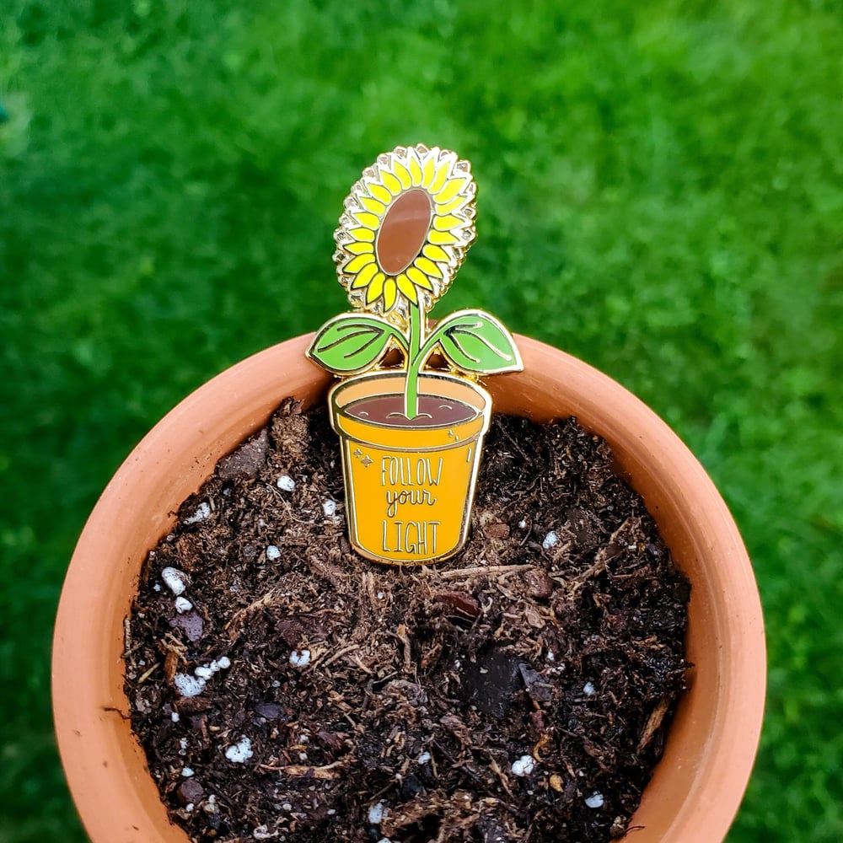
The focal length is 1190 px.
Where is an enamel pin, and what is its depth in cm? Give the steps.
Pixel: (409, 397)
Endpoints: (409, 147), (409, 562)
Apparent size = 562 - 147 = 415 px
Physical size ≈ 4.9 cm
Distance from the camera = focal length · physical size / apparent size = 1190 · 4.9 / 415 = 14.1 cm
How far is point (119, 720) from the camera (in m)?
0.136
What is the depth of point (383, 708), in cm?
14.0
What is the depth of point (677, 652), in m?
0.141
